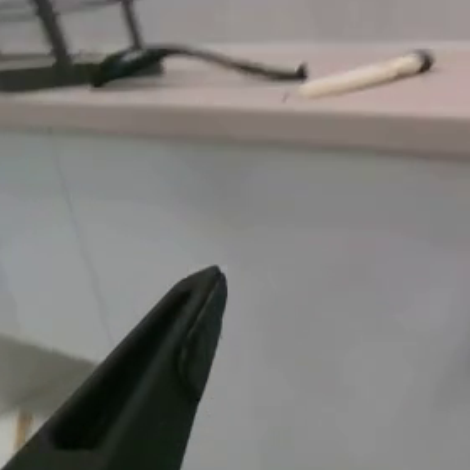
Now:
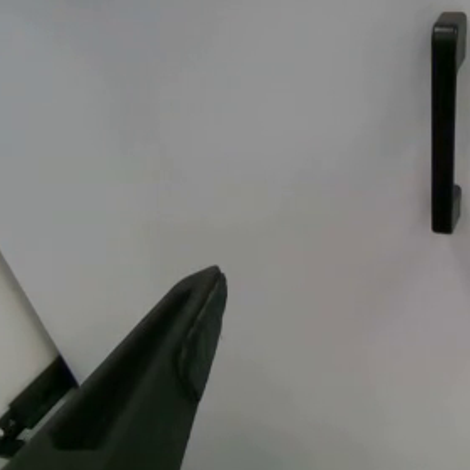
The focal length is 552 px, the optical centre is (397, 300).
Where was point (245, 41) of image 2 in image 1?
[355, 294]
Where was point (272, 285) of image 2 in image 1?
out of view
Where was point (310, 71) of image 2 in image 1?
[403, 321]
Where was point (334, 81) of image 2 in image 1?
[421, 330]
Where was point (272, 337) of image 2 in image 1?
out of view
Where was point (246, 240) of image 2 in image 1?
[333, 433]
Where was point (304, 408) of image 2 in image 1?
out of view
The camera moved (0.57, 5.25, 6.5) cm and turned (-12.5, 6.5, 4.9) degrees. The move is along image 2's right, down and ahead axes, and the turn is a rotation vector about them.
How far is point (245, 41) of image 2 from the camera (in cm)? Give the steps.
Same point in image 1: (355, 294)
Lens distortion: small
Without the rotation = (355, 294) rotated by (12.5, -6.5, -4.9) degrees = (283, 177)
Disparity in y = 177 − 41 = 136 px
Pixels from centre = 177 − 300 = -123 px
Depth = (focal length × move down − pixels from centre × move ahead) ÷ disparity = (552 × 5.25 − (-123) × 6.5) ÷ 136 = (2898 − (-799.5)) ÷ 136 = 3697.5 ÷ 136 = 27.2 cm
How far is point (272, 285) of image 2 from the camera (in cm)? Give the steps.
Same point in image 1: out of view, so can't triangulate
Estimated depth ≈ 36.9 cm
